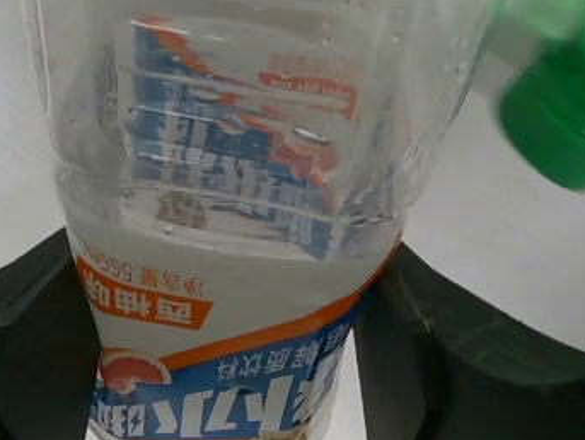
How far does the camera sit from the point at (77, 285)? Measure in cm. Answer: 12 centimeters
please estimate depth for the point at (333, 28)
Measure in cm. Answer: 16 centimeters
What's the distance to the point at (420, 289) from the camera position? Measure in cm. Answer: 10 centimeters
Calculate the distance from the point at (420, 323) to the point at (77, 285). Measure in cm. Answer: 6 centimeters
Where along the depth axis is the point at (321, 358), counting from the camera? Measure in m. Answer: 0.13 meters
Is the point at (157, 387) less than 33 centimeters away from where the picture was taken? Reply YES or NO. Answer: YES
